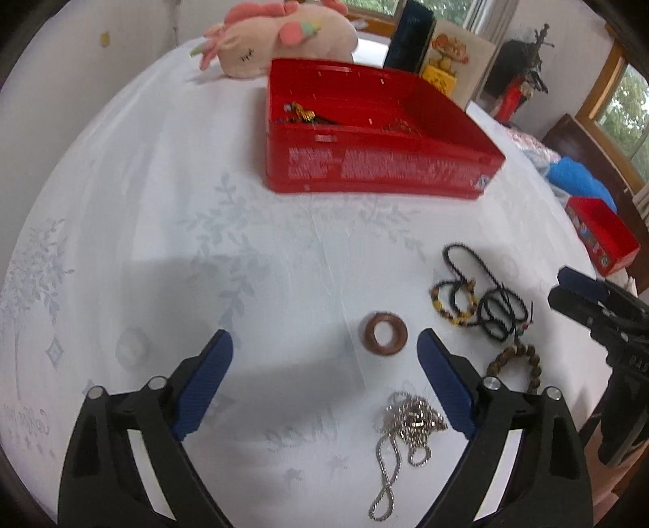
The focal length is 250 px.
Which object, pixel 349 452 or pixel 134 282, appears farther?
pixel 134 282

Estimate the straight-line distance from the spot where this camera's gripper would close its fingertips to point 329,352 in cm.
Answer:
2.8

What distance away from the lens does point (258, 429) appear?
0.122m

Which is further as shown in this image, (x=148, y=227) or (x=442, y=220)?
(x=442, y=220)

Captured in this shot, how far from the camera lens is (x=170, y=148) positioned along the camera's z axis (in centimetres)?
22.6

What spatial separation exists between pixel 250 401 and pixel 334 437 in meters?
0.055

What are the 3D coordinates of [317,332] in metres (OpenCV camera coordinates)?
(-0.005, 0.042, 0.157)

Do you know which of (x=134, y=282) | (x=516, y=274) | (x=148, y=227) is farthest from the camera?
(x=516, y=274)

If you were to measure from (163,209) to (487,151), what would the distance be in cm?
34.9

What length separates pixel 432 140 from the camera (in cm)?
17.7

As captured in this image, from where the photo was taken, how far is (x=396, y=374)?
0.490 feet

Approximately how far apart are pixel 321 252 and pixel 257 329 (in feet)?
0.239

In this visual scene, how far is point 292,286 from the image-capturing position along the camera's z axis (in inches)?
6.68

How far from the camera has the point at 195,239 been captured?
0.176m

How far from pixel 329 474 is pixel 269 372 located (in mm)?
77

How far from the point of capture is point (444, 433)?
13.1 cm

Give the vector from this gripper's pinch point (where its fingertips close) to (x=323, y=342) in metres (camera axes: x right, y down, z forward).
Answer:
(-0.001, 0.013, 0.024)

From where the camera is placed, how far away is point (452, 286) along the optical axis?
18.8 centimetres

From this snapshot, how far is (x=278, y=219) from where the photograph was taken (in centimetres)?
19.5

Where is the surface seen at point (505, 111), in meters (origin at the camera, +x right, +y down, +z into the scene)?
(1.663, -1.440, 1.514)

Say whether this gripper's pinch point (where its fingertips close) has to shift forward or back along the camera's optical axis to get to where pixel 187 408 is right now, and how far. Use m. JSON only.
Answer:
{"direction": "back", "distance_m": 0.067}

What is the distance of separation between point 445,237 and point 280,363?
180 mm

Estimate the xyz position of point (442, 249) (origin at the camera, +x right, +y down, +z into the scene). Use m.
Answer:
(0.105, -0.017, 0.207)

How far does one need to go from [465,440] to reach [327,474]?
10.2 cm

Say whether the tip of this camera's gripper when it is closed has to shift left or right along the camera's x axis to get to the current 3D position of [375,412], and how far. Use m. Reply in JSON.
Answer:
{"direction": "right", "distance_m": 0.031}

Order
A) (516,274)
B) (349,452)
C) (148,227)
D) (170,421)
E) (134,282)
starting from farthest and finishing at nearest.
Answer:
1. (516,274)
2. (148,227)
3. (134,282)
4. (349,452)
5. (170,421)
